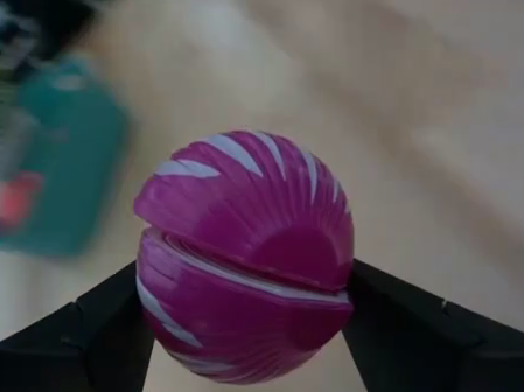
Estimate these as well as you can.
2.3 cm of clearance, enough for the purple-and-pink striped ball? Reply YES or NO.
NO

